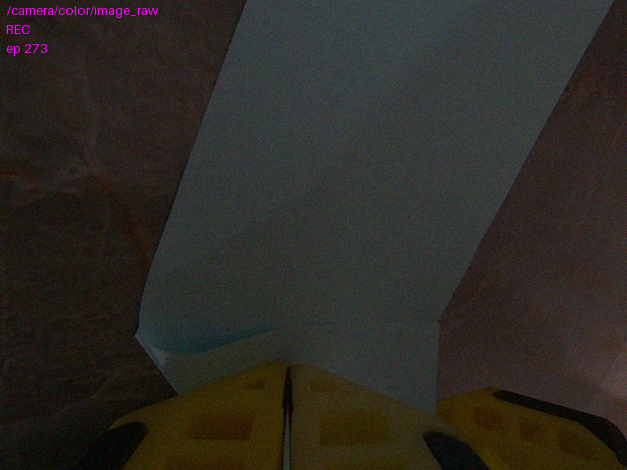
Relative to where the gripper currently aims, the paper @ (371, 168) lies 2 cm to the right and 5 cm up.
